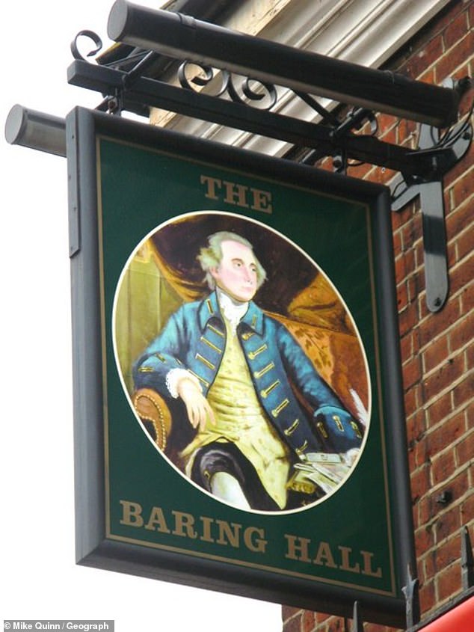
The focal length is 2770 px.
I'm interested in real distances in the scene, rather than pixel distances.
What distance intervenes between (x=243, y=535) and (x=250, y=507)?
135 millimetres

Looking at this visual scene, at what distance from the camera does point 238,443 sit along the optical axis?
8.06 meters

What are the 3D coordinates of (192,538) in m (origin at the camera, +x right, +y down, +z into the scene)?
(-0.12, 0.62, 7.72)

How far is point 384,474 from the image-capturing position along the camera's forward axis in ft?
27.4

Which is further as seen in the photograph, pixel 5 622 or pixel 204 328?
pixel 5 622

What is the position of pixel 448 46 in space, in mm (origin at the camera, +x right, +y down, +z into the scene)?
(754, -960, 9877)

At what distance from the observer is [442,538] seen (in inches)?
349

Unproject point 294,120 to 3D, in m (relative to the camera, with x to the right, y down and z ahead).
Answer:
(0.19, -0.65, 9.22)

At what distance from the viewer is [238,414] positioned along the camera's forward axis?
813 cm

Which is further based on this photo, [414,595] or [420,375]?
[420,375]

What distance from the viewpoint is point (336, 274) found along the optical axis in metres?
8.76

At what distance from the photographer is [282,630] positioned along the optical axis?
1033 centimetres

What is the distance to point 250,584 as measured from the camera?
305 inches

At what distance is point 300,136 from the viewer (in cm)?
923

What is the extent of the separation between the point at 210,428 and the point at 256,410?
0.68 ft

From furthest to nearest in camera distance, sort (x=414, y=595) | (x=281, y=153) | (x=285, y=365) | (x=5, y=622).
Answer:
1. (x=5, y=622)
2. (x=281, y=153)
3. (x=285, y=365)
4. (x=414, y=595)

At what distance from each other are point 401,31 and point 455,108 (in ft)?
3.33

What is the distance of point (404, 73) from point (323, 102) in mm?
575

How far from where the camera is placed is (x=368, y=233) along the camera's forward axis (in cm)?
895

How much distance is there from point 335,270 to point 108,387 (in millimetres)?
1180

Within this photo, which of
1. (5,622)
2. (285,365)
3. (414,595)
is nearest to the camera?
(414,595)

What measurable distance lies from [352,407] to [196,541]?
93cm
